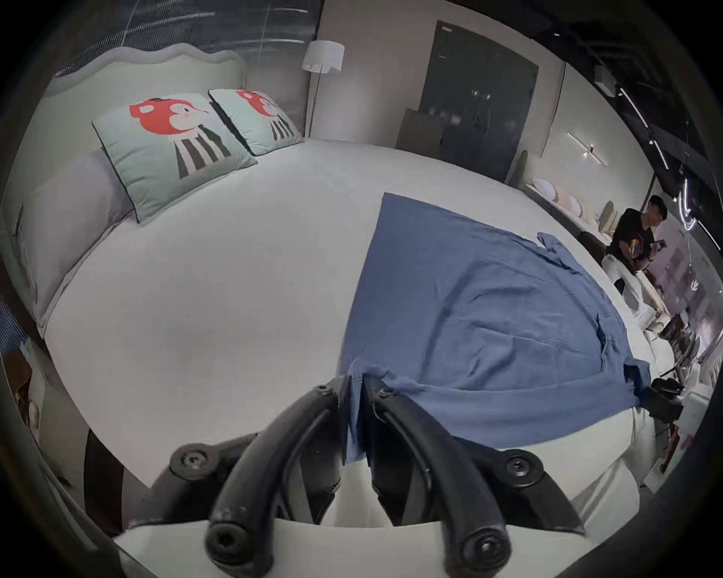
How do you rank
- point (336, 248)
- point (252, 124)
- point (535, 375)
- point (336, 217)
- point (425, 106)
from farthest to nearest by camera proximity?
point (425, 106) → point (252, 124) → point (336, 217) → point (336, 248) → point (535, 375)

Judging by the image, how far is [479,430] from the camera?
126mm

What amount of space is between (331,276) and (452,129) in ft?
9.605

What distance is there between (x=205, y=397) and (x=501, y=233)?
0.550 m

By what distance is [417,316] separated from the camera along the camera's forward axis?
20.3 cm

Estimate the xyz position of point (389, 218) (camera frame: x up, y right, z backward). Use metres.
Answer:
(0.121, 0.046, -0.352)

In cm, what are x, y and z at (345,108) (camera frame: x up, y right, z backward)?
(214.6, -19.8, -195.4)

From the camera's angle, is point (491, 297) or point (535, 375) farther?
point (491, 297)

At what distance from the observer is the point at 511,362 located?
171 mm

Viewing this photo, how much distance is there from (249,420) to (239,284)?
14.3 cm

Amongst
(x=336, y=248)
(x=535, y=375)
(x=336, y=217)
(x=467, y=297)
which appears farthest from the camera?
(x=336, y=217)

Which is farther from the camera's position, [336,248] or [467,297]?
[336,248]

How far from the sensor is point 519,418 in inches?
5.08

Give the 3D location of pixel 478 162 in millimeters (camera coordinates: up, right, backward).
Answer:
(1703, 1567, -2291)

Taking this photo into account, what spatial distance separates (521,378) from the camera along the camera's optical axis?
15.9 cm

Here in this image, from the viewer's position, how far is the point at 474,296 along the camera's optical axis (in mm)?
241

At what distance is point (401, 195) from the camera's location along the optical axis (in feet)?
1.504

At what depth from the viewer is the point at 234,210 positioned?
1.050 ft

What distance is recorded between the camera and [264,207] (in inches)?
13.16

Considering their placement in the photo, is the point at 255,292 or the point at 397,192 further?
the point at 397,192

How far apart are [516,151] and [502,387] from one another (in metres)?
3.373

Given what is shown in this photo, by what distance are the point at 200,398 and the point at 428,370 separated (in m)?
0.187

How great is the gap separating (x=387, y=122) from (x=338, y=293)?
2729mm
